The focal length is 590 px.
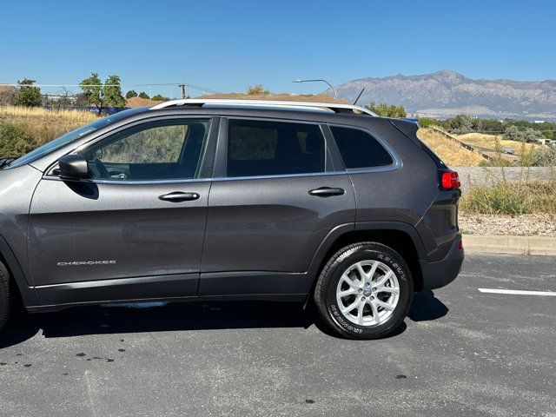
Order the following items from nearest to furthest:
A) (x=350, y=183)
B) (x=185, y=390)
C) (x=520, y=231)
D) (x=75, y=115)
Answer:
(x=185, y=390) < (x=350, y=183) < (x=520, y=231) < (x=75, y=115)

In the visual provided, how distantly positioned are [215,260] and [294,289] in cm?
68

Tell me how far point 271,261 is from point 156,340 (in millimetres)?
1117

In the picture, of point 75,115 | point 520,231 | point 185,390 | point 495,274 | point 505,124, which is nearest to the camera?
point 185,390

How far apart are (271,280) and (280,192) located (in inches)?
26.8

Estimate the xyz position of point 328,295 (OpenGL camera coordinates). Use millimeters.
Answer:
(401, -689, -4652)

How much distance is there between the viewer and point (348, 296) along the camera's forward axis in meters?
4.75

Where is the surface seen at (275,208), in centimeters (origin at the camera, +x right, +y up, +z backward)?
(-2, 0, -445)

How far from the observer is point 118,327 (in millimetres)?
4926

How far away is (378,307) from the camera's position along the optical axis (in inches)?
189

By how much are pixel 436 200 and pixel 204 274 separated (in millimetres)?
1955

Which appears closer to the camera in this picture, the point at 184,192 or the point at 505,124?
the point at 184,192

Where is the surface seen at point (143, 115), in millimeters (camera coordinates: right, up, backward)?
(-1009, 696, -4434)

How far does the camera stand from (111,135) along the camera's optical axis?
437cm

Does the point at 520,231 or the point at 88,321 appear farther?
the point at 520,231

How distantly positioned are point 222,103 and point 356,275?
177cm

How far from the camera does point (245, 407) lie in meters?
3.63

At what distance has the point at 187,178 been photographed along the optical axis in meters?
4.40

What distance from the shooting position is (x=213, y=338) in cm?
474

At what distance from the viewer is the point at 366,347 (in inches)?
184

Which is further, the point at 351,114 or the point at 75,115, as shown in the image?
the point at 75,115

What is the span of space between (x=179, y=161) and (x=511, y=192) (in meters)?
7.68

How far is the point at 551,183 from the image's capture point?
34.8ft
